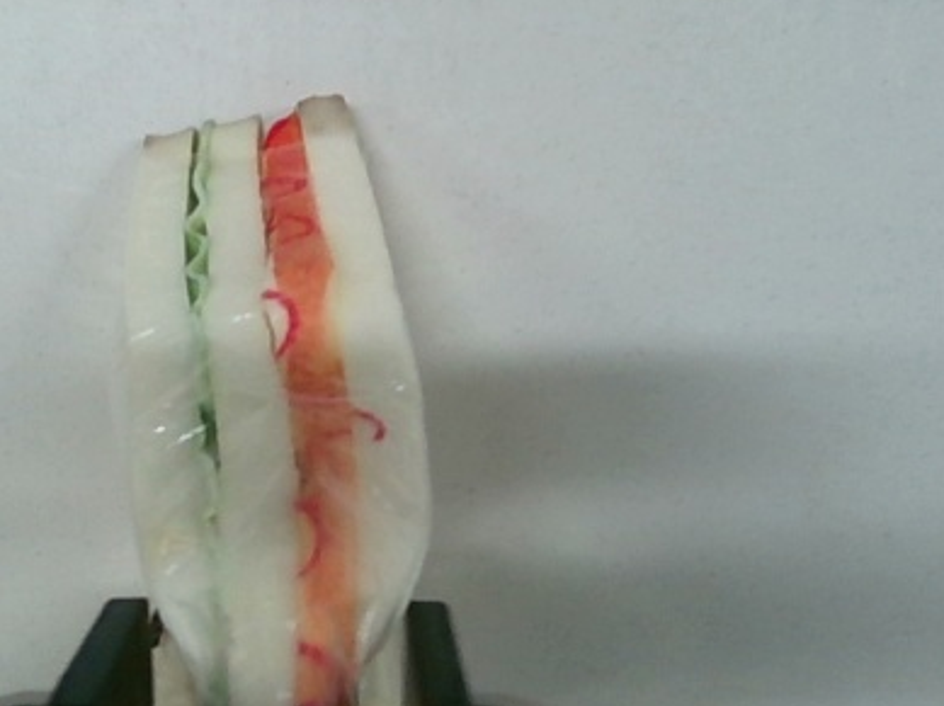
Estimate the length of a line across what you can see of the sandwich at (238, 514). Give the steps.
Physical size ≈ 4.7 cm
Opposite edges: (133, 524), (430, 497)
Size in pixels = √((430 - 133)² + (524 - 497)²) = 298 px
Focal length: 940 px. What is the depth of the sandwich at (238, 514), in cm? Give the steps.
Distance = focal length × physical size / size in pixels = 940 × 4.7 / 298 = 14.8 cm
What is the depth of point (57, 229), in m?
0.21
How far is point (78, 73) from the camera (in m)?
0.21
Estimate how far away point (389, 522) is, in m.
0.14
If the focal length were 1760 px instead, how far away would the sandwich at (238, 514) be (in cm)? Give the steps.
Distance = focal length × physical size / size in pixels = 1760 × 4.7 / 298 = 27.8 cm
